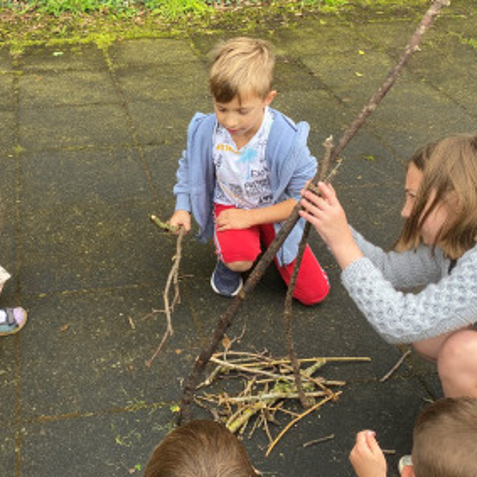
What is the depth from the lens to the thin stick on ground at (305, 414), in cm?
249.4
